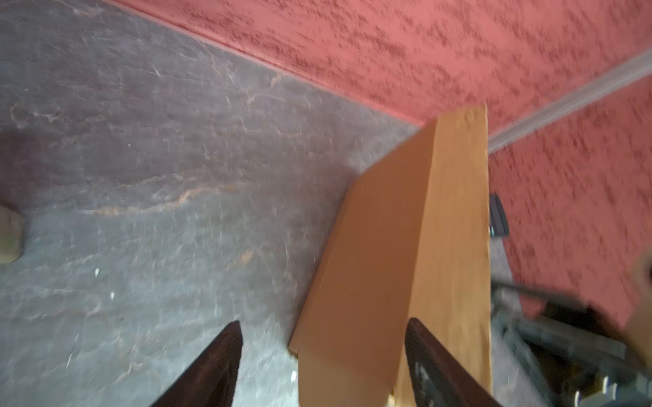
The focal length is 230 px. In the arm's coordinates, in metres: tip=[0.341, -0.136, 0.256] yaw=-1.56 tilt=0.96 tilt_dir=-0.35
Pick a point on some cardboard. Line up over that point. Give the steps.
Cardboard: pixel (404, 265)
Going straight down, the gripper lands at: (233, 316)
Error right in the image ~ 0.099 m
Error up in the image ~ 0.039 m
Image right, in the arm's axes = (cos(yaw), sin(yaw)) = (cos(-1.56), sin(-1.56)) = (0.011, -1.000)
Image up, in the arm's axes = (-sin(yaw), cos(yaw)) = (1.000, 0.011)
Move = error right * image right + error up * image up = 0.099 * (0.011, -1.000) + 0.039 * (1.000, 0.011) = (0.040, -0.099) m
New position = tip + move = (0.341, -0.136) + (0.040, -0.099) = (0.381, -0.235) m
Length of the move = sqrt(0.040**2 + (-0.099)**2) = 0.107 m
Lined up to begin with (within 0.02 m)? 0.107 >= 0.02, so no
